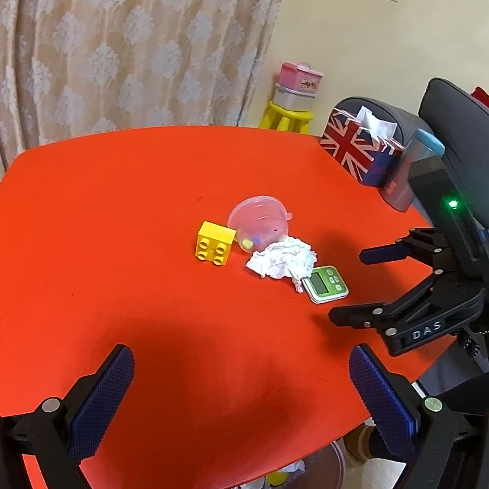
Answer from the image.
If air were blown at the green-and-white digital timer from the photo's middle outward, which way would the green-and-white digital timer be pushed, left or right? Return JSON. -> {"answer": "right"}
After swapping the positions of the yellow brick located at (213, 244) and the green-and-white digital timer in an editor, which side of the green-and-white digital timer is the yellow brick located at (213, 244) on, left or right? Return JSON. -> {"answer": "right"}
